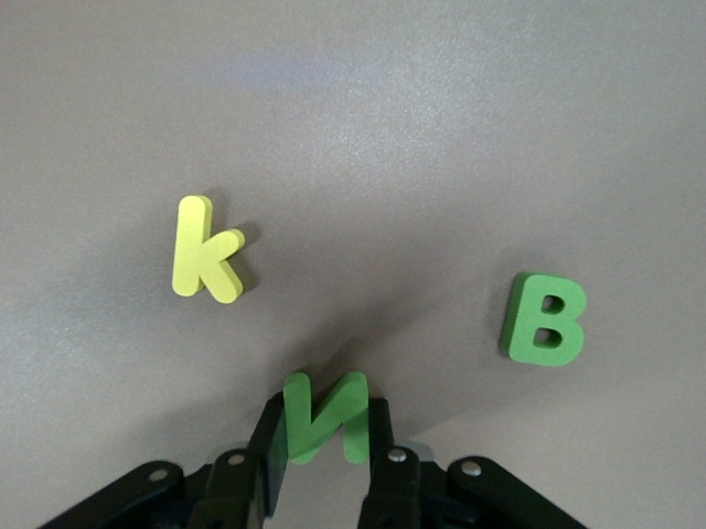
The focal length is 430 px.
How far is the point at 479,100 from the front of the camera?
13.8cm

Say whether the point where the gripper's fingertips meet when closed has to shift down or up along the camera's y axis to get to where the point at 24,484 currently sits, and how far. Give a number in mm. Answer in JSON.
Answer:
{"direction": "down", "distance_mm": 23}

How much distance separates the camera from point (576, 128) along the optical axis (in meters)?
0.139

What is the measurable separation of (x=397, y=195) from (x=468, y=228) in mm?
27

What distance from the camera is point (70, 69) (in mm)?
136

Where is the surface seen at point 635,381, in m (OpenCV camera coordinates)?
(0.103, 0.042, 0.155)

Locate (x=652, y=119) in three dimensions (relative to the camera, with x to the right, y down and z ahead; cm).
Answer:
(9.8, -4.8, 13.9)

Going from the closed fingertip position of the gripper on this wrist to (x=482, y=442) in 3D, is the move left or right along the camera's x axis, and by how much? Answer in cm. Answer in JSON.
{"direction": "right", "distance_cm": 5.8}

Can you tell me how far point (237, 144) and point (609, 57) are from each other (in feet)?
0.404

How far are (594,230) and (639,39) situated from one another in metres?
0.062

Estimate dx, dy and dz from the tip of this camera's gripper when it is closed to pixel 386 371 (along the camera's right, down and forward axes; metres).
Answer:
(0.022, -0.022, -0.010)

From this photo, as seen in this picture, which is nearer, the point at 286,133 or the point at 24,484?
the point at 286,133

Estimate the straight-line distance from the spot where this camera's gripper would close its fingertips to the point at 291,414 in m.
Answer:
0.022

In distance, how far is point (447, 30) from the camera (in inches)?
5.28

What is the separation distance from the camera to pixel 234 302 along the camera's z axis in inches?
5.88

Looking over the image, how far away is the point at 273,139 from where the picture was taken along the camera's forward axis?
0.140m

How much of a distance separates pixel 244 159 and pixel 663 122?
13.9cm

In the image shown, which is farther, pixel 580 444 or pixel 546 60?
pixel 580 444

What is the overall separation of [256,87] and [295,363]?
3.71 inches

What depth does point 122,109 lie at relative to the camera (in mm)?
138

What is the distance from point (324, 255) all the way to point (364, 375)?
0.046 meters

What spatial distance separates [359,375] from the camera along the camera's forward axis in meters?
0.150

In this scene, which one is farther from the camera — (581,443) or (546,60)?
(581,443)

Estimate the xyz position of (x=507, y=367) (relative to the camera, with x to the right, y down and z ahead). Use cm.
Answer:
(5.5, 3.7, 15.4)

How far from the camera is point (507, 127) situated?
0.139 metres
